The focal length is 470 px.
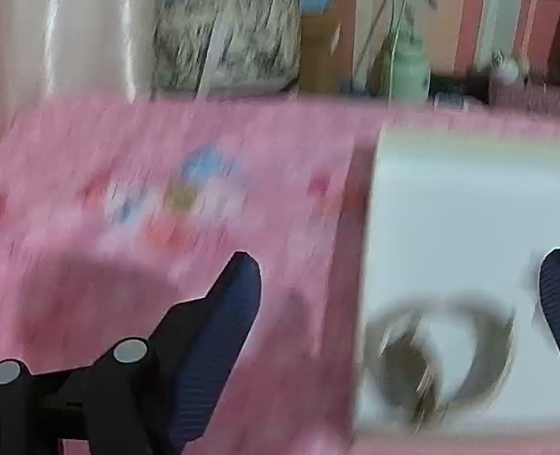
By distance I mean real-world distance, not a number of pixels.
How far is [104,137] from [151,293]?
183mm

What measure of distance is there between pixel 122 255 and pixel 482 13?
3.061ft

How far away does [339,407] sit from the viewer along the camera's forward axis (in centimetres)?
22.6

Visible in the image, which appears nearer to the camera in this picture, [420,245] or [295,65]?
[420,245]

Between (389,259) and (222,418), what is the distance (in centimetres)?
14.4

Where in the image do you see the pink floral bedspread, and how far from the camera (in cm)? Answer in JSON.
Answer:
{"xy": [80, 233], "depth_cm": 30.7}

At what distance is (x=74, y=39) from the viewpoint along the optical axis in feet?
1.53

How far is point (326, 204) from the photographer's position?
0.33m

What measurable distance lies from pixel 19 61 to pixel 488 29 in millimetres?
930

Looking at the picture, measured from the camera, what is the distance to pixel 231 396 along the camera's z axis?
0.765 feet

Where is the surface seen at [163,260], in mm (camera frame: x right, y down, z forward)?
(-77, 23, 300)

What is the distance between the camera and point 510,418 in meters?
0.20

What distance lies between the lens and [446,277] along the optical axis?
0.912 ft

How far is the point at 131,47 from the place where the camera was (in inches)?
19.65

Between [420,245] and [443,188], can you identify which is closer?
[420,245]

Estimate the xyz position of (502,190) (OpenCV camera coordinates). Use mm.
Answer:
(168, -25, 327)

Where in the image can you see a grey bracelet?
(440,351)

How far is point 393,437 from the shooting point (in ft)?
0.60

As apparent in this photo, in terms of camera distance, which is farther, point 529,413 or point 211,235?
point 211,235
